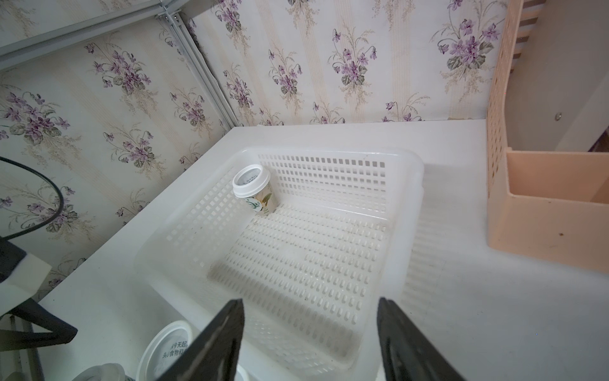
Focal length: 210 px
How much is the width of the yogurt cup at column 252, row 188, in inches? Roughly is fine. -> 3 inches
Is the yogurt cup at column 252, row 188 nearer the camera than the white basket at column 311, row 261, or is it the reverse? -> the white basket
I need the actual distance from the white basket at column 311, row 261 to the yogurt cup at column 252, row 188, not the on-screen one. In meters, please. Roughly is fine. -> 0.16 meters
